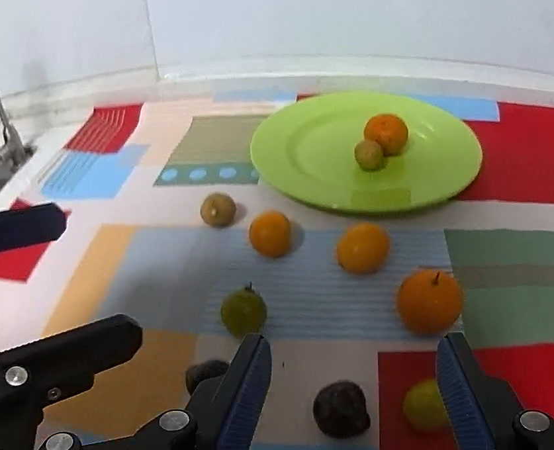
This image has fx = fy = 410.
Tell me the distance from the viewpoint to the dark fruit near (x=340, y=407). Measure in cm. 18.3 cm
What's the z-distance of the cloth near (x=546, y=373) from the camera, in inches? 7.6 in
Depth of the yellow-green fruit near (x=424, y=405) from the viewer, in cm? 17.8 cm
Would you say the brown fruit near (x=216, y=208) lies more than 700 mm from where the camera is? no
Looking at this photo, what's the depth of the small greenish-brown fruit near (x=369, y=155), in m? 0.347 m
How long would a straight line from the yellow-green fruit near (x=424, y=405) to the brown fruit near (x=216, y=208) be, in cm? 20.8 cm
